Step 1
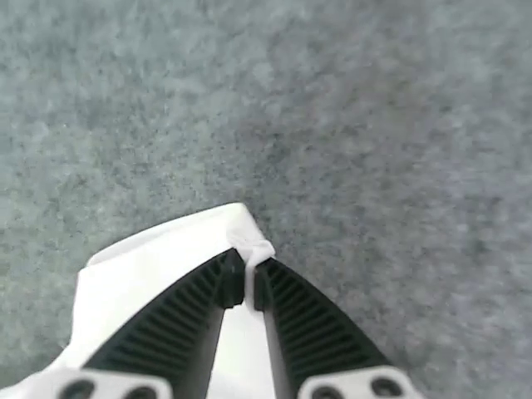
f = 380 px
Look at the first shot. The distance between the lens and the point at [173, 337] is 9.2 centimetres.
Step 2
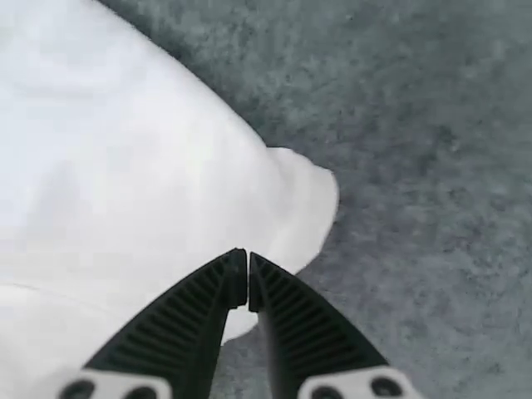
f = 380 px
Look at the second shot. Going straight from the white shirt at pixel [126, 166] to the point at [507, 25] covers 21.0 centimetres.
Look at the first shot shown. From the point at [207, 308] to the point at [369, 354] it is 4.4 centimetres.
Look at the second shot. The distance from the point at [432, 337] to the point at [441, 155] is 11.5 centimetres.
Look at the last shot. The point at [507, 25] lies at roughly 19.8 centimetres from the camera.
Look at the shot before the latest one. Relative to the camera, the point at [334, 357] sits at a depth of 8.6 centimetres.
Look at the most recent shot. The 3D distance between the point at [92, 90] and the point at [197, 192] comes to 6.8 centimetres.
